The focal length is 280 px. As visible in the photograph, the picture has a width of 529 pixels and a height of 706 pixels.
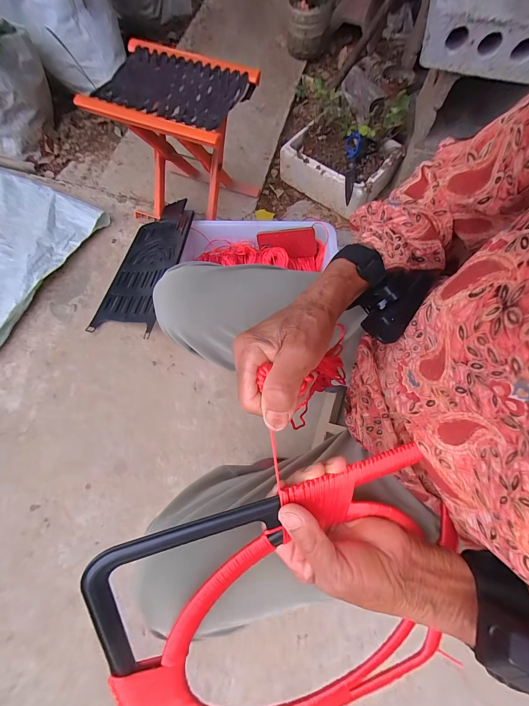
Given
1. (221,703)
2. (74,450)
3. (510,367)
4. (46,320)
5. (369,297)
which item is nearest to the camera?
(510,367)

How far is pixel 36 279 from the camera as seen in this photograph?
2.551ft

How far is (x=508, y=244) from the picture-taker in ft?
0.598

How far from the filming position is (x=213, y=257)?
75.5 centimetres

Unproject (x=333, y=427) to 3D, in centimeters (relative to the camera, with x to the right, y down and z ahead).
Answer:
(16.0, 17.2, 65.3)

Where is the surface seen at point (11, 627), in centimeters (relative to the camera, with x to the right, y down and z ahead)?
(-49.3, 53.7, 55.3)

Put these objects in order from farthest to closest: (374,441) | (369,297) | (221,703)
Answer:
(221,703), (374,441), (369,297)

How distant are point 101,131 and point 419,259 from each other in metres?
1.325

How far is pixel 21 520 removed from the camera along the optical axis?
61.7cm

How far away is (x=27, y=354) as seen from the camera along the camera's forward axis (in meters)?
0.747

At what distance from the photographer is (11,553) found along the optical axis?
23.41 inches

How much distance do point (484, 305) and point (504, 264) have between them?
0.027 metres

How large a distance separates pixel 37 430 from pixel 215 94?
88.2cm

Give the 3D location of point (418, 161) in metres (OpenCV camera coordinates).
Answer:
(0.421, -0.524, 0.776)

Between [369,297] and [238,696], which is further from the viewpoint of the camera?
[238,696]

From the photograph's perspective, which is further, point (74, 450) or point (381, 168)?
point (381, 168)

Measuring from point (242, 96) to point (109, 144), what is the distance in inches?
26.76

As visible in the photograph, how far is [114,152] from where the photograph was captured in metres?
1.030

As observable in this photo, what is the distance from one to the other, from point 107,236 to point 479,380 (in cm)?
101.4

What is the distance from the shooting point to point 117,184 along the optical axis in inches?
37.97

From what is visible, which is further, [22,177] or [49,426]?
[22,177]

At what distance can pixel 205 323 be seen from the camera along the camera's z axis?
1.054ft

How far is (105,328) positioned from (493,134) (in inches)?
32.44
